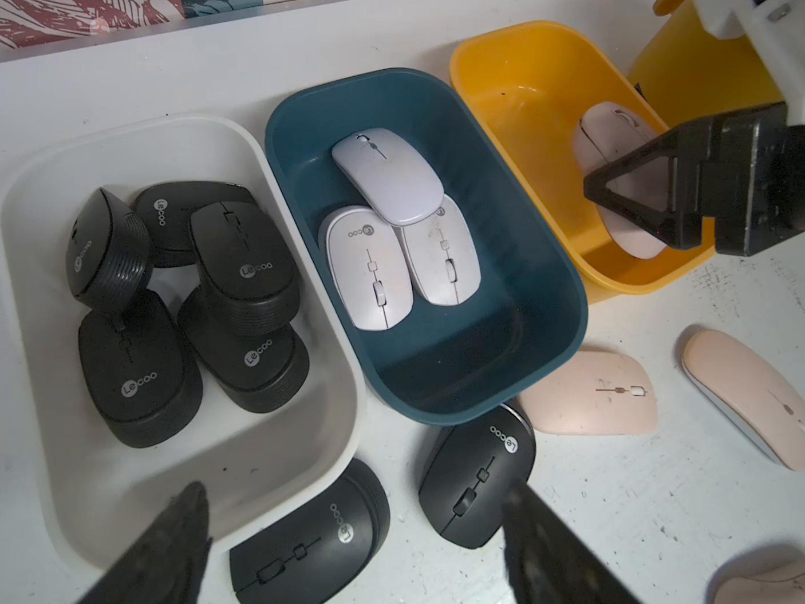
Question: If the white bin seen at 8,252 were slid sideways to the farther side edge of the photo, which edge would it reach, left or right?
Answer: right

Question: Turned upside down by a half turn, would the image show the white bin seen at 8,252 in its left half?
Answer: no

Question: Drag the black mice seen at 140,371 horizontally toward the nearest side edge of the frame. Which of its sides is at the back, left or right?
Answer: right

